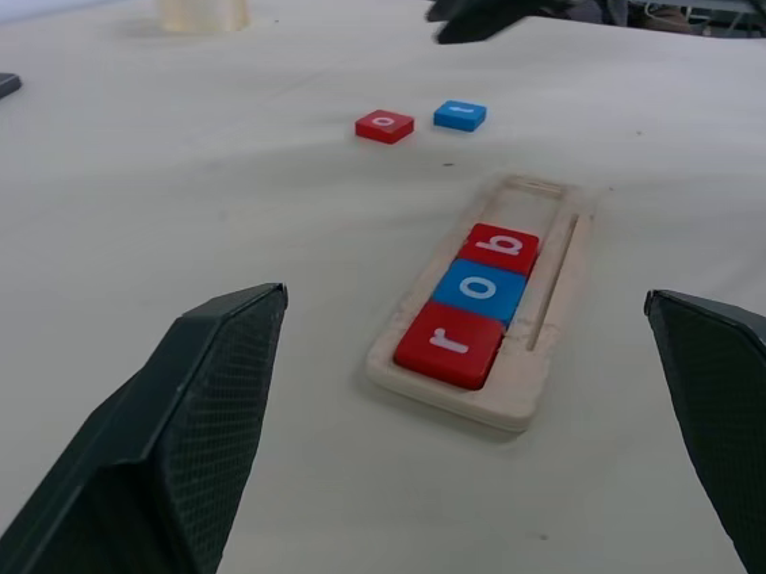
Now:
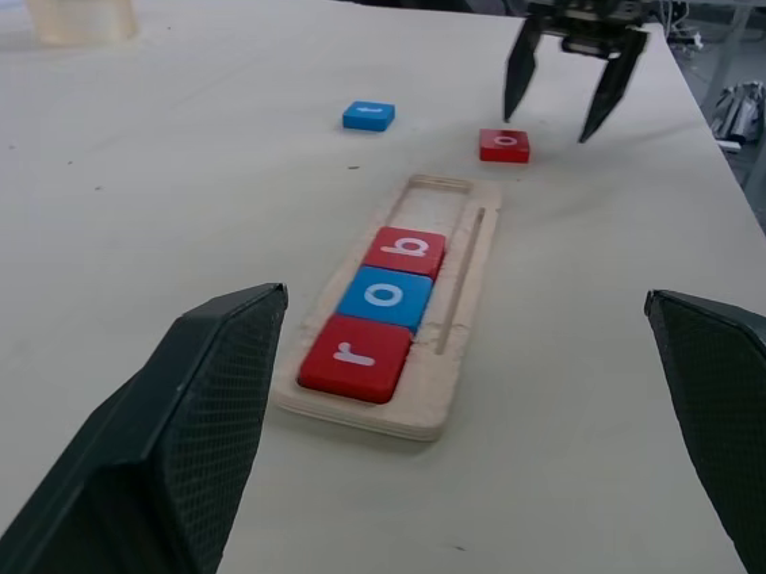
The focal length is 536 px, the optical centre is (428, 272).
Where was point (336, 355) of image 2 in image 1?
[431, 339]
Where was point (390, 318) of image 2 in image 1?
[484, 310]
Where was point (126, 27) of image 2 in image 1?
[239, 19]
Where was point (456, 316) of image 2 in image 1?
[547, 315]
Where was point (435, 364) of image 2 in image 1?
[525, 359]
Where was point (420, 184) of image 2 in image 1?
[514, 186]
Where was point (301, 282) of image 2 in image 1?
[396, 268]
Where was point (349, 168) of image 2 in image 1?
[444, 164]
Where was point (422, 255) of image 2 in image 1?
[516, 254]
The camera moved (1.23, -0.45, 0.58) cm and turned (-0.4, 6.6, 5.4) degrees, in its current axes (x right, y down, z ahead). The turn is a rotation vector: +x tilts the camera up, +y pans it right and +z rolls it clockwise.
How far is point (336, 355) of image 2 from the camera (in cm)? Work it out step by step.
Match in image 1: (431, 339)
Lens distortion: small
Without the rotation = (431, 339) rotated by (0.4, -6.6, -5.4) degrees = (375, 338)
Parallax in x = 375 - 336 = 39 px
Pixels from centre = 375 - 428 = -53 px
Depth = (focal length * move right - pixels from centre * move ahead) / parallax = (536 * 1.23 - (-53) * 0.58) / 39 = (659.28 - (-30.74)) / 39 = 690.02 / 39 = 17.7 cm
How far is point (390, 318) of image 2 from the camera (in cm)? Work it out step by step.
Match in image 1: (484, 310)
Lens distortion: small
Without the rotation = (484, 310) rotated by (0.4, -6.6, -5.4) degrees = (425, 304)
Parallax in x = 425 - 390 = 35 px
Pixels from centre = 425 - 428 = -3 px
Depth = (focal length * move right - pixels from centre * move ahead) / parallax = (536 * 1.23 - (-3) * 0.58) / 35 = (659.28 - (-1.74)) / 35 = 661.02 / 35 = 18.9 cm
